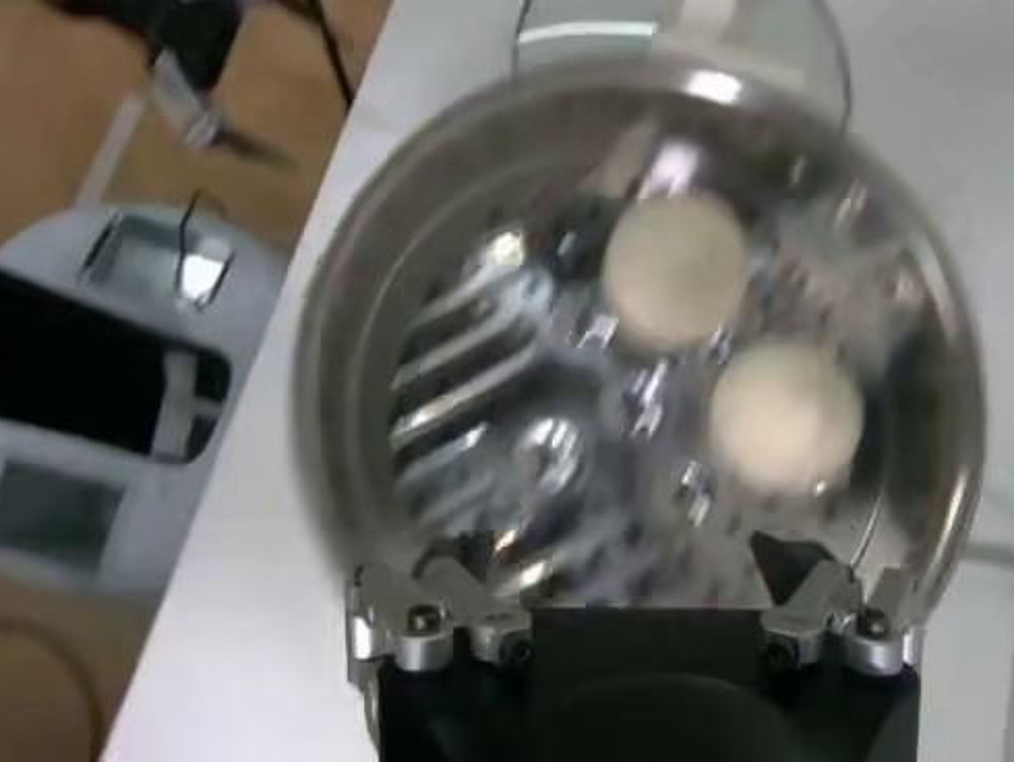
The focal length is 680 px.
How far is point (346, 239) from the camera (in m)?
0.29
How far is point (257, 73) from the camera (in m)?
1.34
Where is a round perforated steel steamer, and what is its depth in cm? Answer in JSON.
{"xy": [499, 427], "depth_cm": 34.8}
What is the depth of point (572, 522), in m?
0.34
